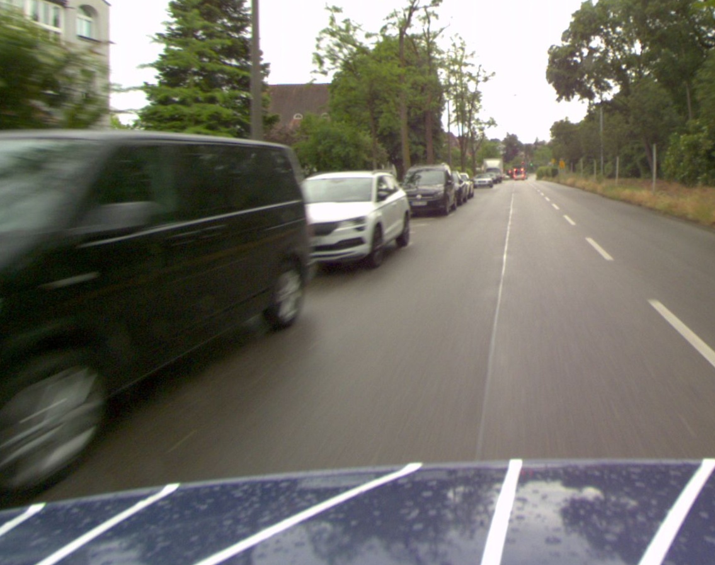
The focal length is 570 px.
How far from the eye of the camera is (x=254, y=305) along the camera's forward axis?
18.8ft

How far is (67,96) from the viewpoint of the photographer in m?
12.0

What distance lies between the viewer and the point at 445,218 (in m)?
19.1

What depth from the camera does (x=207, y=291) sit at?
4.91 meters

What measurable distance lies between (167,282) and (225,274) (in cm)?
84

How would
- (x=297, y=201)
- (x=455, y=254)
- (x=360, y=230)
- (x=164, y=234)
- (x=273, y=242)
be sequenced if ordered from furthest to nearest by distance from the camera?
(x=455, y=254) > (x=360, y=230) > (x=297, y=201) > (x=273, y=242) > (x=164, y=234)

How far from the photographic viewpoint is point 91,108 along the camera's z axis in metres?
12.2

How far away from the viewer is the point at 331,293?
29.1ft

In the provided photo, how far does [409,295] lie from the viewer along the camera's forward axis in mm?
8104

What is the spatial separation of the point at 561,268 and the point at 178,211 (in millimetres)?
6340

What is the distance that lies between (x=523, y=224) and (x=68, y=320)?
1365 centimetres

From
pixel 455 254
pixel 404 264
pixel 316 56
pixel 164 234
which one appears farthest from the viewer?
pixel 316 56

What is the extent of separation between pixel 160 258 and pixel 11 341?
1112mm

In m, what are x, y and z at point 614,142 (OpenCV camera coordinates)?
(14.19, -7.44, 28.78)

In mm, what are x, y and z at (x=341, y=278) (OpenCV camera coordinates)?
(-134, -93, 9794)

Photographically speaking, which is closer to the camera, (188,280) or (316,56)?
(188,280)

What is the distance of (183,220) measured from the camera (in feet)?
15.5

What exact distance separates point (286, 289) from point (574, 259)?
553cm

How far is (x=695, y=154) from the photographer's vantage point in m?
29.7

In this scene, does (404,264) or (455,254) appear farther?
(455,254)

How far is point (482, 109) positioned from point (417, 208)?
4471cm

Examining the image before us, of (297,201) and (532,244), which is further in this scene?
(532,244)

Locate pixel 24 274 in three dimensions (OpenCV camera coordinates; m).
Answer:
(-1.60, -0.09, 3.55)
